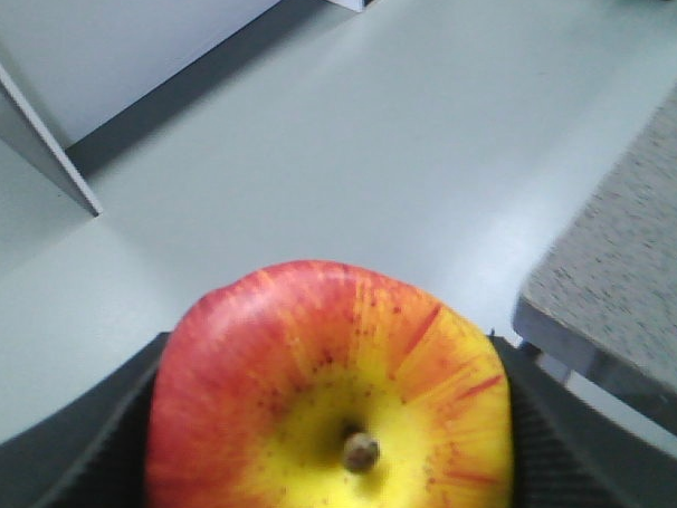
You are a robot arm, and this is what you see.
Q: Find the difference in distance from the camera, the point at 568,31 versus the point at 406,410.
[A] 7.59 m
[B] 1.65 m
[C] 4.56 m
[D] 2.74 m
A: [B] 1.65 m
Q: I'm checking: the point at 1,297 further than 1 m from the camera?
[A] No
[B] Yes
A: [B] Yes
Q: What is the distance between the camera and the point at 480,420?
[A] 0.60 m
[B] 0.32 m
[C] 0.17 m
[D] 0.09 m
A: [D] 0.09 m
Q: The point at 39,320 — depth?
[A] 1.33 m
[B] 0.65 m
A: [A] 1.33 m
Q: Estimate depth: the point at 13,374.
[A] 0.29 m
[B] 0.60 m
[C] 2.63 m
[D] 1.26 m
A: [D] 1.26 m
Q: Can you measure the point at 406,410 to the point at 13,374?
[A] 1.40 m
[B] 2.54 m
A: [A] 1.40 m
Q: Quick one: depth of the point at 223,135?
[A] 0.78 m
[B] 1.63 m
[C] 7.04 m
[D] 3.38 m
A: [B] 1.63 m
